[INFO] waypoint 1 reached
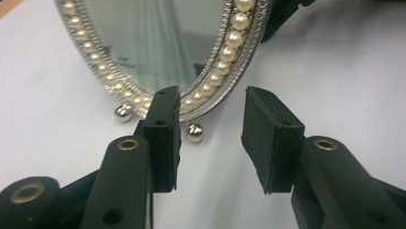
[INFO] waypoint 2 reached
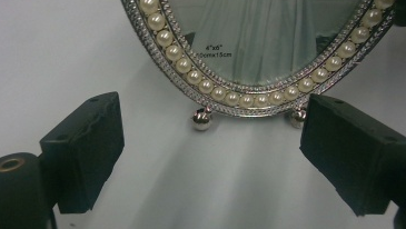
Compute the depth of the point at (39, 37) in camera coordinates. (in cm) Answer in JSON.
{"answer_cm": 18.7}

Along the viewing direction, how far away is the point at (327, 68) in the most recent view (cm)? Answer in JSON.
{"answer_cm": 11.8}

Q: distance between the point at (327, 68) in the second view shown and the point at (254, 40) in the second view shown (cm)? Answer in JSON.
{"answer_cm": 4.0}

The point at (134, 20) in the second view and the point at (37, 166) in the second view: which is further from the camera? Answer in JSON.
{"answer": "point at (134, 20) in the second view"}

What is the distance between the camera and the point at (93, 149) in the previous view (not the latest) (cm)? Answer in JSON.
{"answer_cm": 16.6}

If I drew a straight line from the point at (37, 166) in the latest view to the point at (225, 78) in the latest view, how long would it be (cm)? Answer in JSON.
{"answer_cm": 8.4}

